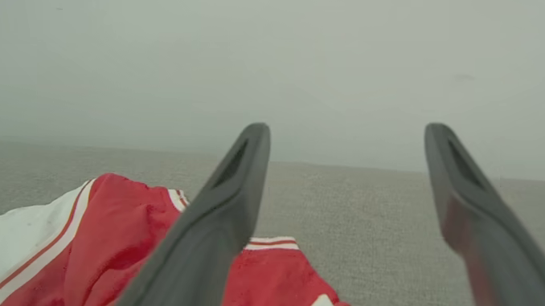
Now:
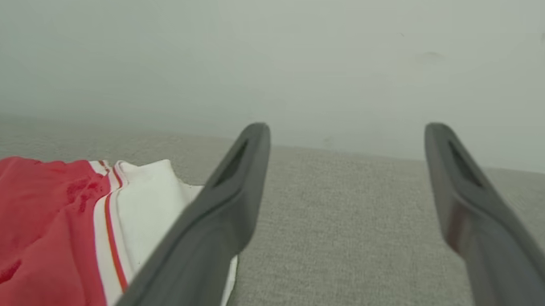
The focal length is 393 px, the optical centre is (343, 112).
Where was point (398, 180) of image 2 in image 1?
hidden
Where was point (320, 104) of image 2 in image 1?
[362, 128]
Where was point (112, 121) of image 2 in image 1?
[170, 151]
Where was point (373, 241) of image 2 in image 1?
[433, 247]
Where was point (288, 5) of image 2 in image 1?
[331, 38]
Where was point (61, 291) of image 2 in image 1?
hidden
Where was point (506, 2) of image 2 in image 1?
[534, 25]
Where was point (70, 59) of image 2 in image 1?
[134, 96]
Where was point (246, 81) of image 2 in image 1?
[293, 109]
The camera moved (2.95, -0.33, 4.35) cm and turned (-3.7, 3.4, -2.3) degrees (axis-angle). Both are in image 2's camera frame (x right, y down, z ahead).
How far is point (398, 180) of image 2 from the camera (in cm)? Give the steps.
Same point in image 1: hidden, so can't triangulate
Depth ≈ 39.0 cm
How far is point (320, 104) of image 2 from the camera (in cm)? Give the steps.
Same point in image 1: (362, 128)
Lens distortion: small
Corrected for the turn = (362, 128) rotated by (3.7, -3.4, 2.3) degrees = (339, 103)
Shift in x = 339 − 320 = 19 px
Pixels from centre = 339 − 343 = -4 px
Depth = (focal length × move right − pixels from centre × move ahead) ÷ shift = (393 × 2.95 − (-4) × 4.35) ÷ 19 = (1159.35 − (-17.4)) ÷ 19 = 1176.75 ÷ 19 = 61.9 cm
